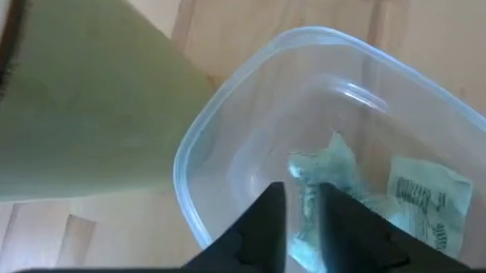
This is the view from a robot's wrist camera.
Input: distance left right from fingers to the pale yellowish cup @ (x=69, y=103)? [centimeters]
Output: 6.5 cm to the left or so.
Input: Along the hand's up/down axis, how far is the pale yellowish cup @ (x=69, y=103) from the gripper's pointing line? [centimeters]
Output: Shift 3.3 cm up to line up.
